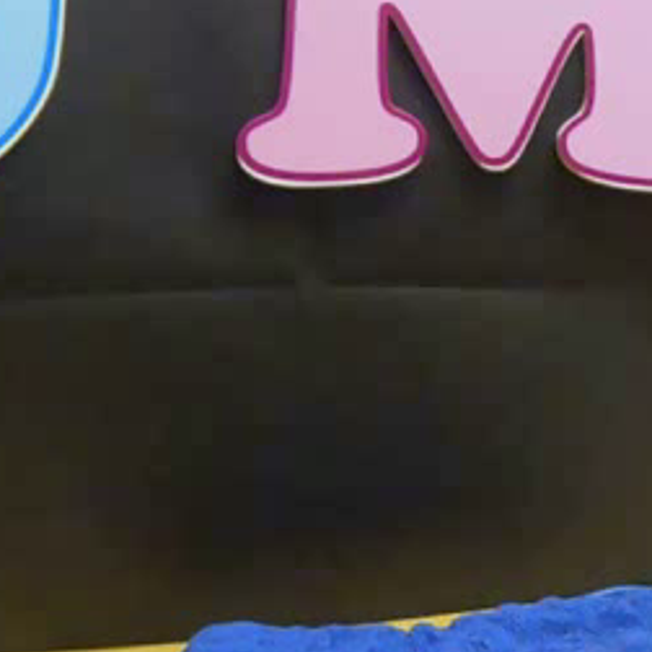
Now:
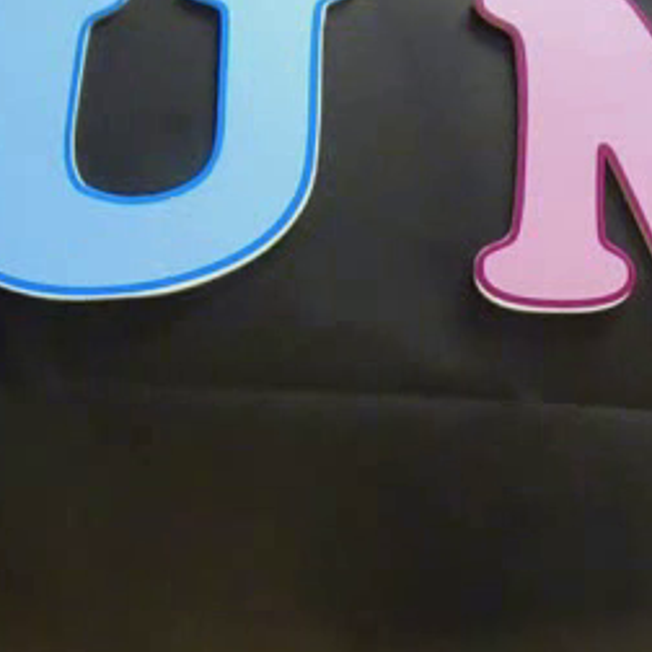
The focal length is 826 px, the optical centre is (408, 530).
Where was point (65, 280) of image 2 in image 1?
out of view
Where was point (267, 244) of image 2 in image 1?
[5, 146]
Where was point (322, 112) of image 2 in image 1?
[66, 4]
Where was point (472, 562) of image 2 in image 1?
[264, 473]
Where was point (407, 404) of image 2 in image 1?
[173, 304]
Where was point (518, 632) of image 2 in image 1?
[327, 546]
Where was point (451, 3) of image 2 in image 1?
out of view
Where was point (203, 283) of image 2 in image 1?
out of view
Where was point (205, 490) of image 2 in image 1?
out of view
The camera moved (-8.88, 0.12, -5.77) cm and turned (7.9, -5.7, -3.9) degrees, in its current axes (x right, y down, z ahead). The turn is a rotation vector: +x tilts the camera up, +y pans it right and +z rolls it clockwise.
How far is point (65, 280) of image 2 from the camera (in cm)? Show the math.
In image 1: out of view, so can't triangulate
Estimated depth: about 52.3 cm
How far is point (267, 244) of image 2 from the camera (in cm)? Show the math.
In image 1: (5, 146)
Lens distortion: too large to triangulate
Estimated depth: about 53.7 cm
